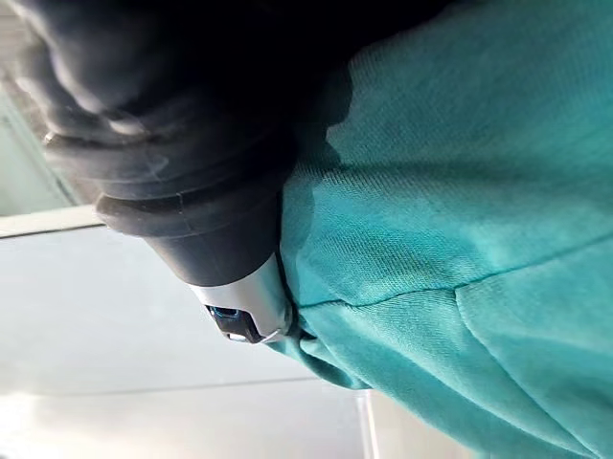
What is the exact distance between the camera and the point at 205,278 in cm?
6.7

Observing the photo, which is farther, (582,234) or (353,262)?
(353,262)

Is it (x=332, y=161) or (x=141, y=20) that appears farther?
(x=332, y=161)

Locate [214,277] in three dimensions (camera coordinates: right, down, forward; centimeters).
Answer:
(-2.0, 0.9, 6.8)

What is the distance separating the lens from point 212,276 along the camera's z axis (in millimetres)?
67

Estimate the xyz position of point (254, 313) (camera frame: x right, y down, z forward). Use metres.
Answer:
(-0.013, 0.020, 0.079)

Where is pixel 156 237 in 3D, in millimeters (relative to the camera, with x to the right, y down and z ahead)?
(-28, 0, 55)

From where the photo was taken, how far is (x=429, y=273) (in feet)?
0.21

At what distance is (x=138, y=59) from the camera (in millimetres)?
40

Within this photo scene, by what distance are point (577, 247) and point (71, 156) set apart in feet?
0.28

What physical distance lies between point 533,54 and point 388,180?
0.03 metres

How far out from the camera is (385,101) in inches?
2.10

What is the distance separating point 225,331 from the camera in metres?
0.09

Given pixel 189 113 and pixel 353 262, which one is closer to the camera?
pixel 189 113

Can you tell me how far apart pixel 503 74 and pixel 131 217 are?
6.8 centimetres

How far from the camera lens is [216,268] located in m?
0.07

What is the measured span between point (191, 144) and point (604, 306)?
7.5cm

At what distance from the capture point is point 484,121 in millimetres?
49

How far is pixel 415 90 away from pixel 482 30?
0.040ft

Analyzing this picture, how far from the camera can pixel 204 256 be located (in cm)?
6.3

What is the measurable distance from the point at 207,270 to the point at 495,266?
60 millimetres
